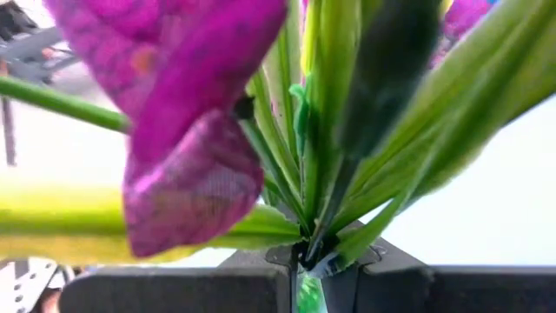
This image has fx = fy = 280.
Which lies at a shorter distance from the camera: the spot at (327, 288) or the spot at (398, 243)?
The spot at (327, 288) is nearer.
Which lies at a shorter distance from the camera: the spot at (23, 148) or the spot at (359, 237)?
The spot at (359, 237) is nearer.
Which lies at a shorter distance from the camera: the spot at (49, 139) or the spot at (354, 276)?
The spot at (354, 276) is nearer.
Can you tell how far the spot at (29, 147) is from the camera?
Its depth is about 193.6 cm.
The spot at (327, 288) is how far from the spot at (29, 147)?
Best guess: 256.5 cm.
